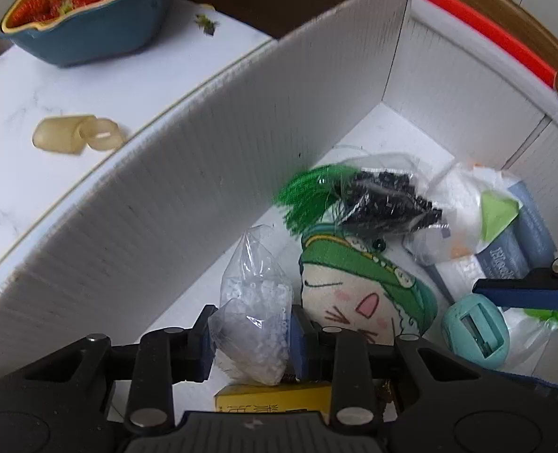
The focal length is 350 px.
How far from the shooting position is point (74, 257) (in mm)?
106

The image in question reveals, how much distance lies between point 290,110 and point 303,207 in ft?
0.208

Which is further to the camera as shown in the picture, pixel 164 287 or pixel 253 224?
pixel 253 224

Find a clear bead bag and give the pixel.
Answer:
(254, 293)

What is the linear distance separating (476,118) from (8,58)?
488 mm

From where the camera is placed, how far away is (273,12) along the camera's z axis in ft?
4.780

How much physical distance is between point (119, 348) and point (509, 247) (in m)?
0.186

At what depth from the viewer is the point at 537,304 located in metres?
0.122

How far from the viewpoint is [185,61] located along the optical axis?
0.271 m

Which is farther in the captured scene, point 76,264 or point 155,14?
point 155,14

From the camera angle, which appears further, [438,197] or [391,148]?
[391,148]

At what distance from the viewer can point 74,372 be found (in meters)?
0.076

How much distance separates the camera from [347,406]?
6.4 cm

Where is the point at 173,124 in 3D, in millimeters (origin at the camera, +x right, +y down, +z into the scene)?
(-34, -33, 108)

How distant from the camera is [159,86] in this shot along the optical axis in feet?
0.855

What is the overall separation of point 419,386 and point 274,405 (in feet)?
0.295

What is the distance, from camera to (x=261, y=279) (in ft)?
0.491

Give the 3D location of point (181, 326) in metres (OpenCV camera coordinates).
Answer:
(-0.055, 0.057, 0.188)
